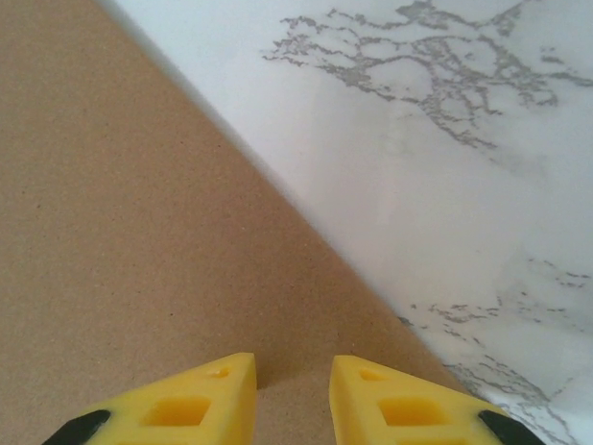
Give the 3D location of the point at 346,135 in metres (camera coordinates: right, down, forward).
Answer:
(0.013, -0.022, 0.095)

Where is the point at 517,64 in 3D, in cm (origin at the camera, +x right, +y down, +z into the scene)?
(4.6, -3.3, 7.9)

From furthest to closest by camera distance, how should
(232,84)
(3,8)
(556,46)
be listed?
(3,8)
(232,84)
(556,46)

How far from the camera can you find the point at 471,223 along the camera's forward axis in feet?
0.286

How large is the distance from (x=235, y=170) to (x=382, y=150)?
0.134ft

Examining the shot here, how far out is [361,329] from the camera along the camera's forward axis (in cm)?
10.0

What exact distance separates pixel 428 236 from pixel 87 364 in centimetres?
11.3

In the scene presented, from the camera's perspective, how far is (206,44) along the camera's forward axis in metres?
0.105

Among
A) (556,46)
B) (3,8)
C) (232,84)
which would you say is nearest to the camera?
(556,46)

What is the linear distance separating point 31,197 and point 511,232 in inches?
5.59

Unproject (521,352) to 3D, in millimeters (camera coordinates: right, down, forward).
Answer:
(53, 30, 88)

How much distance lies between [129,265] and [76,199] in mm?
28

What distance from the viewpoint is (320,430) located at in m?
0.105

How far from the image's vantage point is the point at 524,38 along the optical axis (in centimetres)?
7.8

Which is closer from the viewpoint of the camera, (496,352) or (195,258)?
(496,352)

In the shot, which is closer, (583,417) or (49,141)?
(583,417)

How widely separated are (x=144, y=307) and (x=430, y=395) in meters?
0.086

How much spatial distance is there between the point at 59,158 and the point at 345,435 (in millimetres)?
117

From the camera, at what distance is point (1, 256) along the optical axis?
12.7 centimetres

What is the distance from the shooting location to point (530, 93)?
7.9 cm

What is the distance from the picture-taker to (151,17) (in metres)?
0.110

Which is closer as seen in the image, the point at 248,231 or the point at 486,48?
the point at 486,48

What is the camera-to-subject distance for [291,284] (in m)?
0.104
